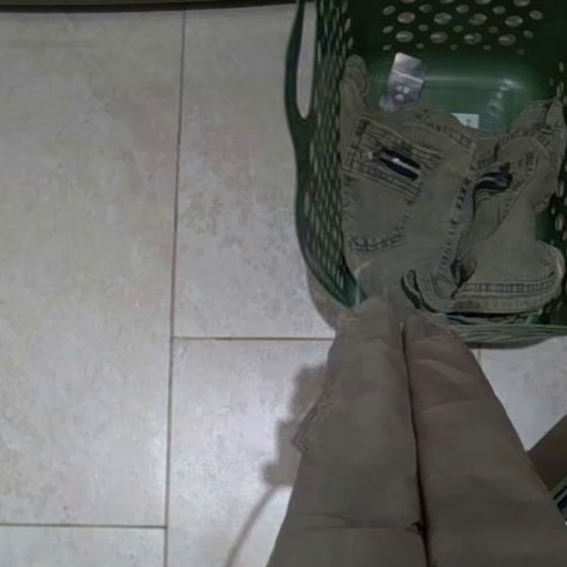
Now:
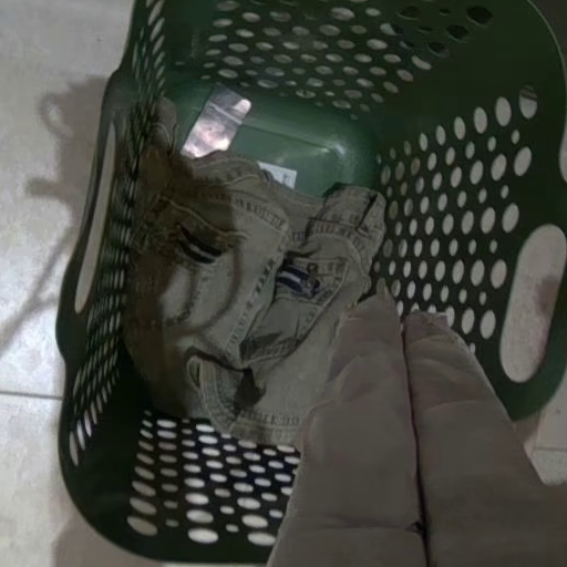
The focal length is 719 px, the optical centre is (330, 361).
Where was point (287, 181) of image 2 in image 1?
[471, 123]
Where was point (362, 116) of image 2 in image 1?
[528, 48]
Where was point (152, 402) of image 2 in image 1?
hidden
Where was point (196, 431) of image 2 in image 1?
hidden
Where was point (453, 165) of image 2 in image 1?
out of view
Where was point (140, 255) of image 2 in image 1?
[353, 188]
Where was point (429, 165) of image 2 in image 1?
out of view
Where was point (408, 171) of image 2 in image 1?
out of view
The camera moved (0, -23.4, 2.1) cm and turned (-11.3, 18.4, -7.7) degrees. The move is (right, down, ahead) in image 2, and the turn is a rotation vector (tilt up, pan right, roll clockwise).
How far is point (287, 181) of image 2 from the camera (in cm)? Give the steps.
Match in image 1: (471, 123)
Lens distortion: small
With the camera's turn undone = (471, 123) rotated by (11.3, -18.4, 7.7) degrees = (283, -34)
Parallax in y = -34 - 181 = -215 px
Pixels from centre = -34 - 361 = -395 px
Depth = (focal length * move down - pixels from centre * move ahead) / parallax = (719 * (-23.4) - (-395) * 2.1) / (-215) = (-16824.6 - (-829.5)) / (-215) = -15995.1 / (-215) = 74.4 cm
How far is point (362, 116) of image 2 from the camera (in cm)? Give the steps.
Match in image 1: (528, 48)
Lens distortion: small
With the camera's turn undone = (528, 48) rotated by (11.3, -18.4, 7.7) degrees = (353, -102)
Parallax in y = -102 - 116 = -218 px
Pixels from centre = -102 - 361 = -463 px
Depth = (focal length * move down - pixels from centre * move ahead) / parallax = (719 * (-23.4) - (-463) * 2.1) / (-218) = (-16824.6 - (-972.3)) / (-218) = -15852.3 / (-218) = 72.7 cm
